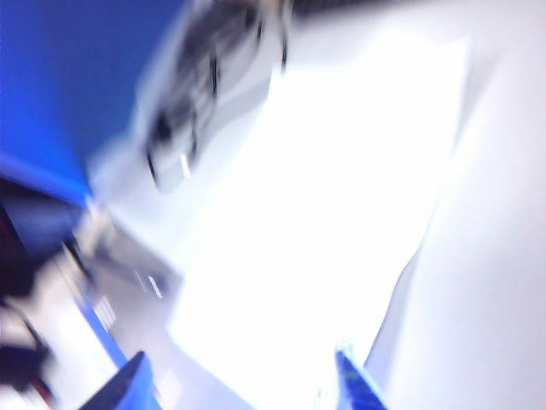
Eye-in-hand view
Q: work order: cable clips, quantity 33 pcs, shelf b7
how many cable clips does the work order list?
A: 33 pcs
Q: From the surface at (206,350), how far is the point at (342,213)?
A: 163mm
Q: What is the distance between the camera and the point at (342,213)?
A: 296mm
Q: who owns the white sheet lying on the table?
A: can't tell from the photo
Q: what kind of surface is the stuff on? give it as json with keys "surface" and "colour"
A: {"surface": "flat, smooth-looking surface", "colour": "white or pale grey"}
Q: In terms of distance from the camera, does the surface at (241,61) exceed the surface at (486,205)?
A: yes
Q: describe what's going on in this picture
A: a bright white sheet lies on a pale surface, looking quite washed out by the light. there's a blurry tangle of dark, cable-like things near the top left, next to a large blue area. two blue and dark gripper tips poke in at the bottom edge.
